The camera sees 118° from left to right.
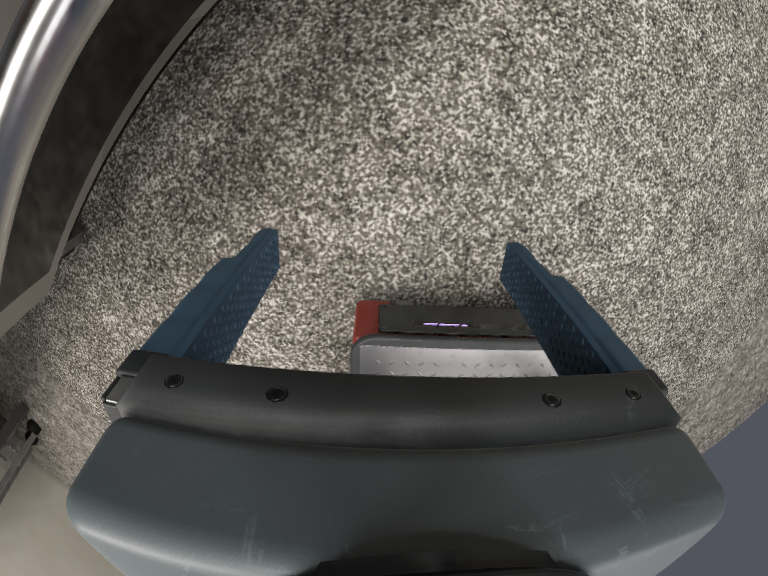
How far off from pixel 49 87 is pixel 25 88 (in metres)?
0.016

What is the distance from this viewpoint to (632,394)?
74 mm

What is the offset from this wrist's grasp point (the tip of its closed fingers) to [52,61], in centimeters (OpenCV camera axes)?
(-18.0, -10.1, -9.3)

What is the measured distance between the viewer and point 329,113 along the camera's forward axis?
64.9 centimetres

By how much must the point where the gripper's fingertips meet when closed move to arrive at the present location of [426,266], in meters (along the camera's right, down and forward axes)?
(0.088, -0.028, 0.603)

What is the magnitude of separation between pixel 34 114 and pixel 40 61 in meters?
0.036

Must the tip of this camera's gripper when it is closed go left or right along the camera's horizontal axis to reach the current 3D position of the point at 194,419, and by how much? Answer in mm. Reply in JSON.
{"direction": "left", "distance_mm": 41}

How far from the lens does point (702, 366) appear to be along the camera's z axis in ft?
3.284

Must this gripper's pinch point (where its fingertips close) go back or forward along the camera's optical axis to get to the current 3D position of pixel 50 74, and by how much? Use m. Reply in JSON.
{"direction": "back", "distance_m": 0.088}

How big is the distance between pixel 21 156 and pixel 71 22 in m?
0.094

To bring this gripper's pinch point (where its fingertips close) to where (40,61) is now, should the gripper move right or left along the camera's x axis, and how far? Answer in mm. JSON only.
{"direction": "left", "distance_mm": 184}

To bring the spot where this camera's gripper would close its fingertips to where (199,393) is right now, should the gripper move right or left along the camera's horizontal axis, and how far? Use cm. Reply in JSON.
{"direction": "left", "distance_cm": 4.3}

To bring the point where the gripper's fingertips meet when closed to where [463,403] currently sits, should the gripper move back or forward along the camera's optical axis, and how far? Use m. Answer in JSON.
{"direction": "back", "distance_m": 0.135}

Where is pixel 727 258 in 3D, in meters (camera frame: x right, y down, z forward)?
(1.039, -0.089, 0.786)

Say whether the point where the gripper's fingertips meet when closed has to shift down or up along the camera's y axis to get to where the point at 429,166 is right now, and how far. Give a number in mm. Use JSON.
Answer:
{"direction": "up", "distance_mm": 219}

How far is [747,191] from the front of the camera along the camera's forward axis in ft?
2.227

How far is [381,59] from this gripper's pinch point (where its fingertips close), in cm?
56.0

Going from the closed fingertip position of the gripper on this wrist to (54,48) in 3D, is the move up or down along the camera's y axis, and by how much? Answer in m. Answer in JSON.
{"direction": "up", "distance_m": 0.104}

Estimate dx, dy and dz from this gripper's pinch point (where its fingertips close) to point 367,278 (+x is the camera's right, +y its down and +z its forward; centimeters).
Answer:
(-4.2, -0.2, 61.7)

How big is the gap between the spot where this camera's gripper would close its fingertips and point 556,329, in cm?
10.0
